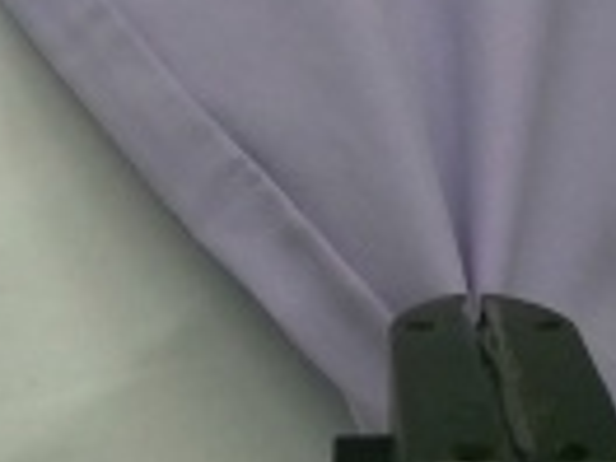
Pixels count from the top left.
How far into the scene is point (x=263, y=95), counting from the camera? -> 164 mm
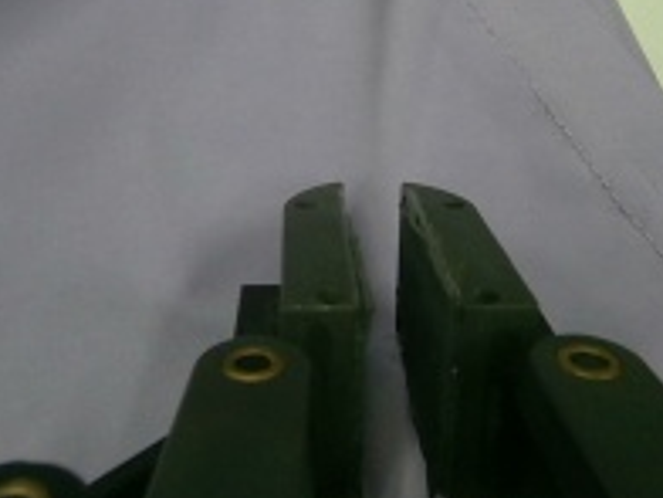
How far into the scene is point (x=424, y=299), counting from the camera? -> 83 mm
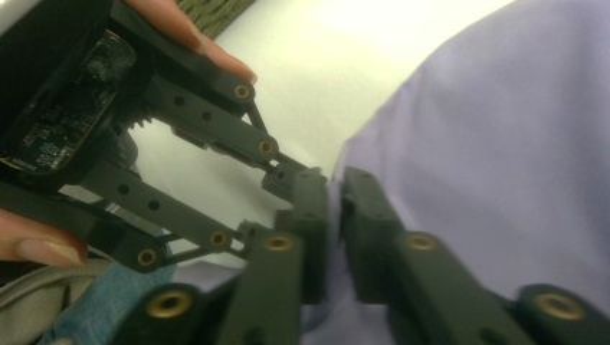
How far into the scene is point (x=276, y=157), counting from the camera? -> 128 mm
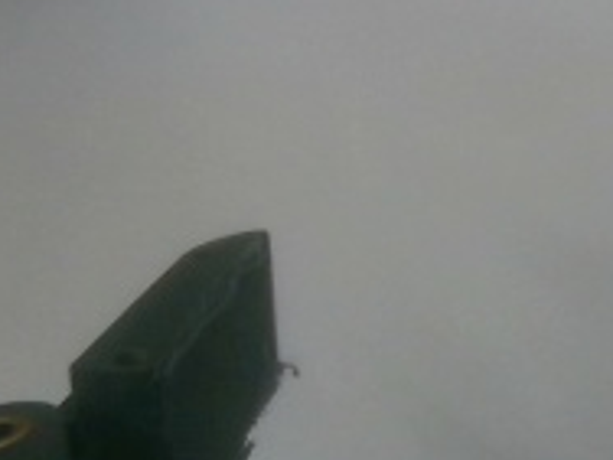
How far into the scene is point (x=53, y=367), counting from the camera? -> 195 mm
